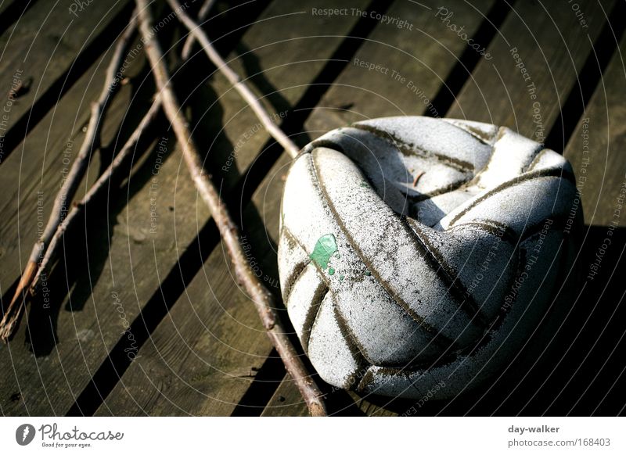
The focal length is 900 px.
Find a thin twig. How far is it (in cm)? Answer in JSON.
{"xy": [93, 193], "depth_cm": 67.0}
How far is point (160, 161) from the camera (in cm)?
70.2
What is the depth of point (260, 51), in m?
0.758
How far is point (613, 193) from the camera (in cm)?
67.1
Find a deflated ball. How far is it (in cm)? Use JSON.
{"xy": [422, 250], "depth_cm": 51.4}
